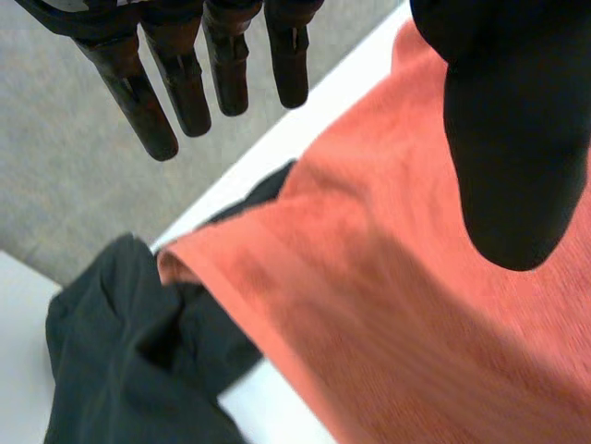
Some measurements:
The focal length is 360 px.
**Estimate depth: pixel <174, 415>.**
~22.8 cm

**Estimate depth: pixel <334, 58>.**
~70.6 cm

**Estimate depth: pixel <140, 304>.**
~36.9 cm

**Estimate depth: pixel <17, 276>.**
~56.3 cm

